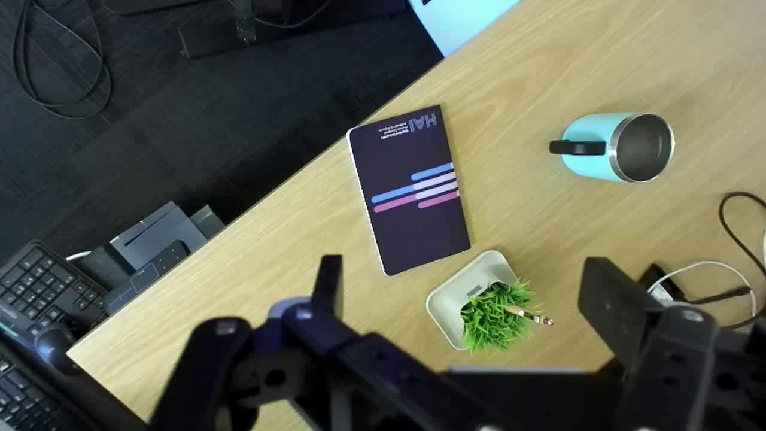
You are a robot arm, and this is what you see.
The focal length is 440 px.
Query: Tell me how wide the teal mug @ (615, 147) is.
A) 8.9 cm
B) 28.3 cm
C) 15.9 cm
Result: A)
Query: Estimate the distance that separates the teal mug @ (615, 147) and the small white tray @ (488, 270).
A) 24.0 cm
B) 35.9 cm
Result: A)
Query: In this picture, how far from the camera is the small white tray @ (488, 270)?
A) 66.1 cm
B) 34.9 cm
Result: A)
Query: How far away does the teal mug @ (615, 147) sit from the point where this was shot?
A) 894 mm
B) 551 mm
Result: B)
